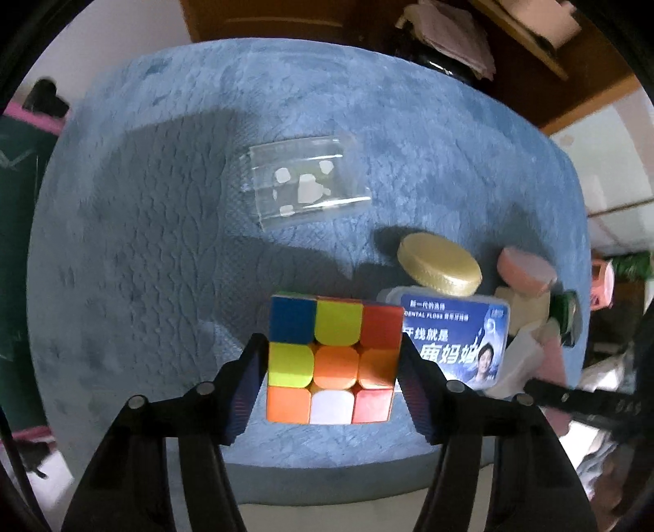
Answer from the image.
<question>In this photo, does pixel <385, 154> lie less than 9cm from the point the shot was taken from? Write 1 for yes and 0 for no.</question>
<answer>0</answer>
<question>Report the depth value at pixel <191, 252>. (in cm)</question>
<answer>13.0cm</answer>
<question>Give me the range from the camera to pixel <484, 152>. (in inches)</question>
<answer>6.4in</answer>
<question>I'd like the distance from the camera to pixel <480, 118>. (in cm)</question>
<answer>16.6cm</answer>
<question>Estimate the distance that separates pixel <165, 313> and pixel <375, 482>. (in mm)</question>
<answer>190mm</answer>
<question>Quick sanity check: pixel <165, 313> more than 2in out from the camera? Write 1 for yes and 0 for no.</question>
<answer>1</answer>
